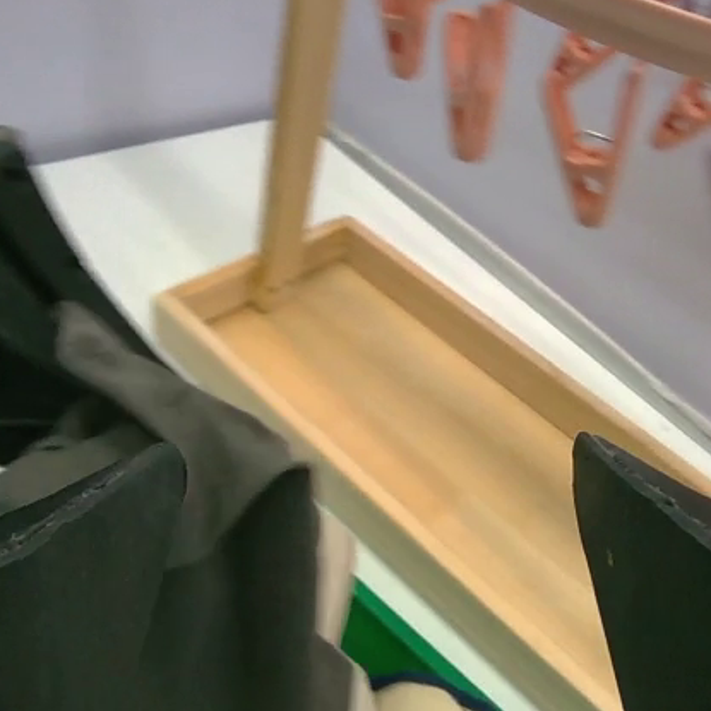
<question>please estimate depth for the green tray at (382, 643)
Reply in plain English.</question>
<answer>The green tray is at a depth of 42.0 centimeters.</answer>
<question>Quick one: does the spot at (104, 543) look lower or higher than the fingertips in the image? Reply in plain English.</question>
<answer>In the image, the spot at (104, 543) appears lower than the fingertips.</answer>
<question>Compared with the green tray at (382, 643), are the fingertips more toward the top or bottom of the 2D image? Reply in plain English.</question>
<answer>The fingertips are closer to the top edge than the green tray at (382, 643).</answer>
